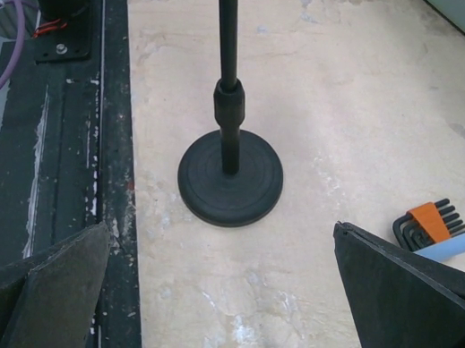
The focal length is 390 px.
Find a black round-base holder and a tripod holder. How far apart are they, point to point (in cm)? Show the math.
Black round-base holder: pixel (229, 199), depth ≈ 38.5 cm
Tripod holder: pixel (229, 168), depth ≈ 38.5 cm
Difference across the image ≈ 3.1 cm
Depth difference = 38.5 − 38.5 = 0.0 cm
Straight-line distance = √(difference across the image² + depth difference²) = √(3.1² + 0.0²) = 3.1 cm
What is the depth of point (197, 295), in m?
0.35
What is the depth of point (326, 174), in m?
0.41
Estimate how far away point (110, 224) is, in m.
0.39
